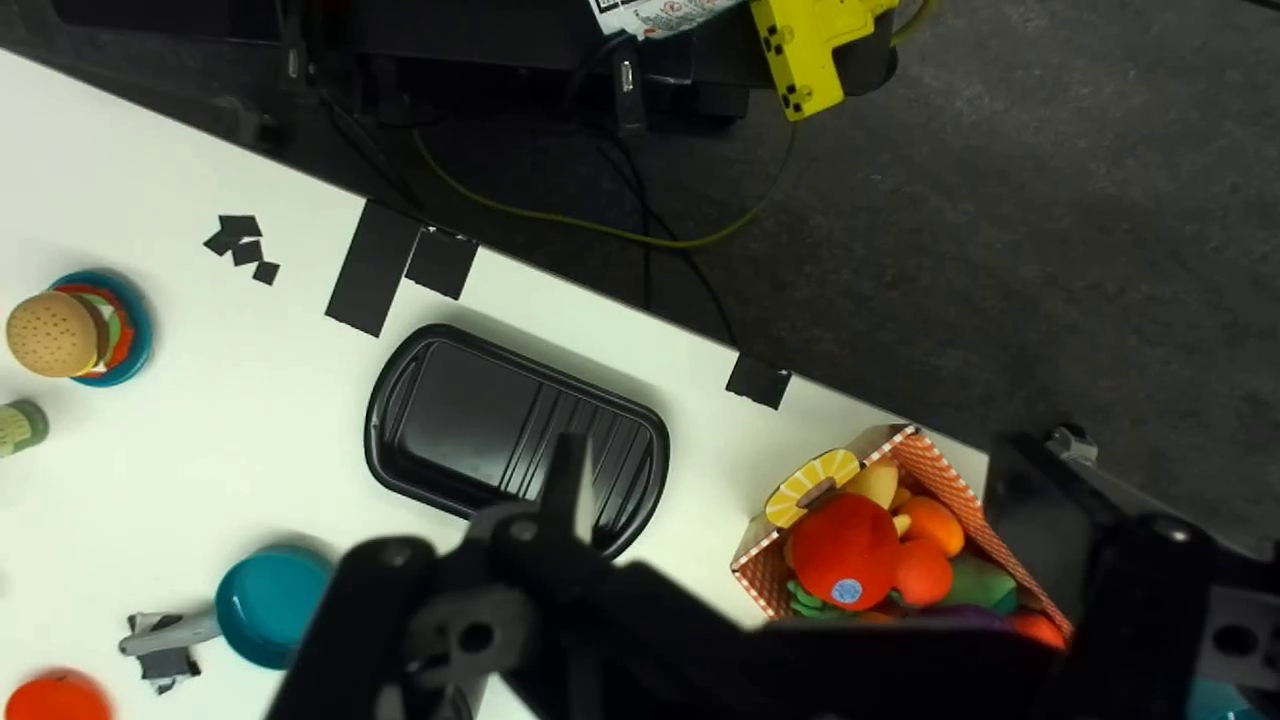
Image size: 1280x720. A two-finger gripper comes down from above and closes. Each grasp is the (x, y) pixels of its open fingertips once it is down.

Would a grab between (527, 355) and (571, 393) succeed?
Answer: No

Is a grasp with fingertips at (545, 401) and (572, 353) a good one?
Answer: Yes

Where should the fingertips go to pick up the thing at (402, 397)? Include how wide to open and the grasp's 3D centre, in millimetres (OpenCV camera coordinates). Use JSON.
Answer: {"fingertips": [[539, 401], [559, 347]], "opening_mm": 51, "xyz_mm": [-80, 11, 632]}

